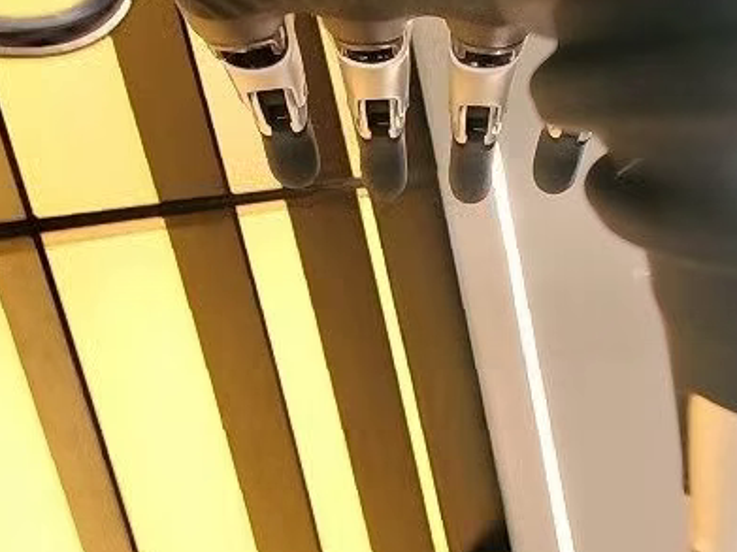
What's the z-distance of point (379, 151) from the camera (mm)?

179 mm.

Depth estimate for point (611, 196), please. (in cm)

6.9 cm.

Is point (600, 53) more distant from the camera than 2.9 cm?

Yes.

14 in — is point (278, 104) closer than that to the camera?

Yes.

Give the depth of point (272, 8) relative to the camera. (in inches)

4.0 in.

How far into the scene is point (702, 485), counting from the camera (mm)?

80 mm.

